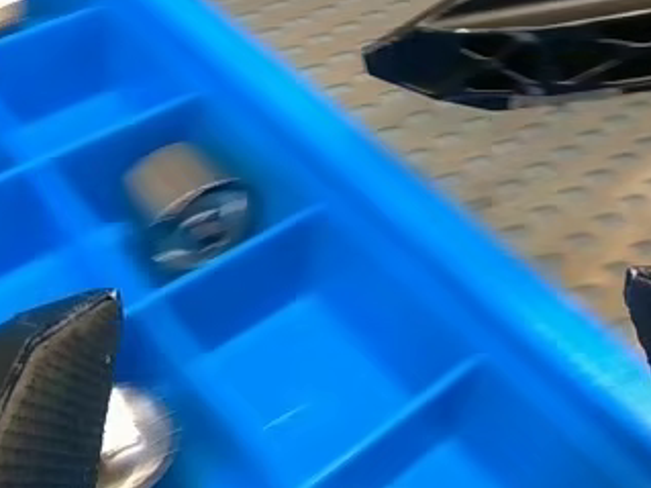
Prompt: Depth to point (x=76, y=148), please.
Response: 21.4 centimetres

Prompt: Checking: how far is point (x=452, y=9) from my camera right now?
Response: 17.8 centimetres

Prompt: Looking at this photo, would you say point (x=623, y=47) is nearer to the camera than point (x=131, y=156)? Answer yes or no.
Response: yes

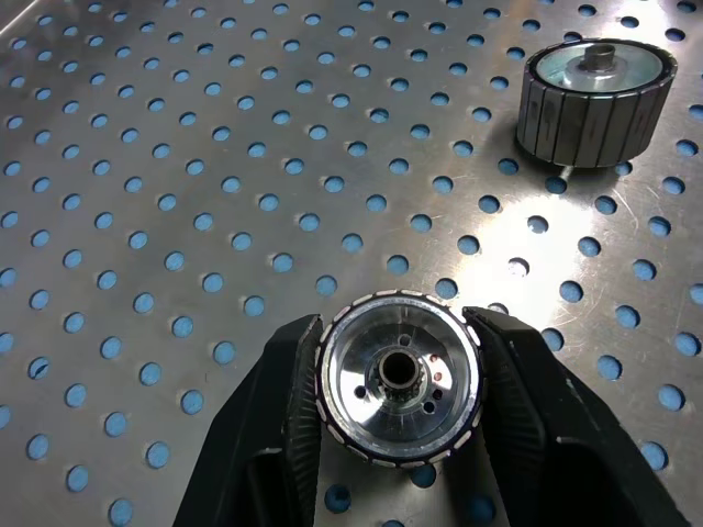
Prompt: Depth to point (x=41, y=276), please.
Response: 14.0 centimetres

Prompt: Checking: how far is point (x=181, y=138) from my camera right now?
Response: 16.0 centimetres

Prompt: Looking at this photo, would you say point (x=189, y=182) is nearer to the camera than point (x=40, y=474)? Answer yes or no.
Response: no

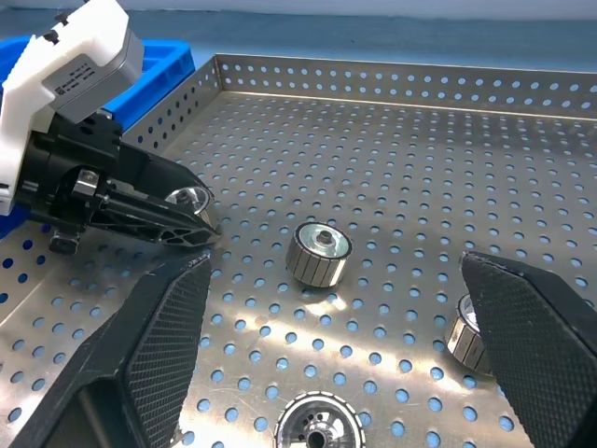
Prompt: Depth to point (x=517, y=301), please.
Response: 7.7 centimetres

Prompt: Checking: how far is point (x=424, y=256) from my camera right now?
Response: 24.7 centimetres

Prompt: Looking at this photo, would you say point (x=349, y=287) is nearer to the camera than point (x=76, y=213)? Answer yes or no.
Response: no

